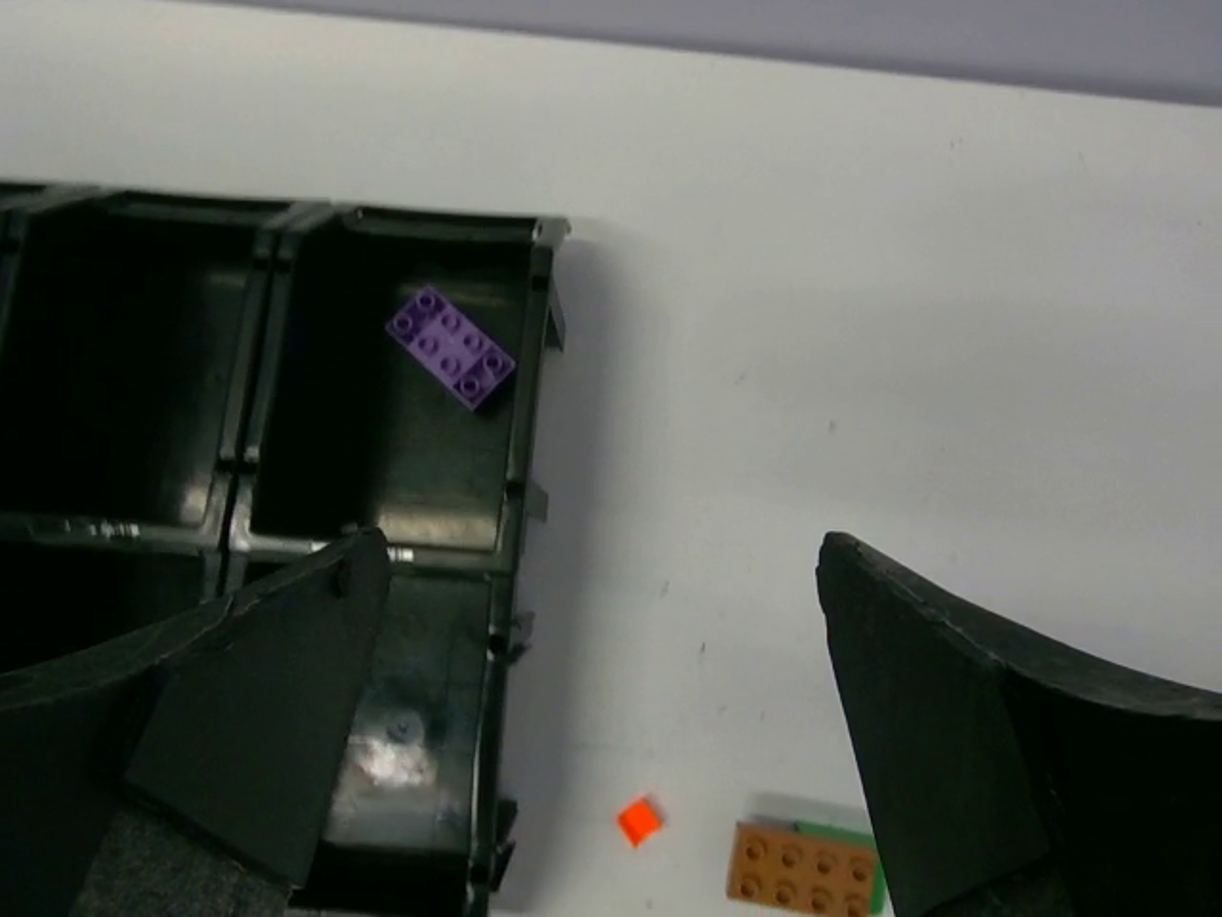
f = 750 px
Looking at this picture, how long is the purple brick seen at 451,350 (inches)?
2.5 in
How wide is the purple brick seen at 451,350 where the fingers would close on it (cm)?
3.3 cm
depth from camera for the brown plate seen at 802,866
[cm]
33.6 cm
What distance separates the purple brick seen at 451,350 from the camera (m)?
0.374 m
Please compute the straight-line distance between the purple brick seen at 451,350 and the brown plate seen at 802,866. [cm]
29.3 cm
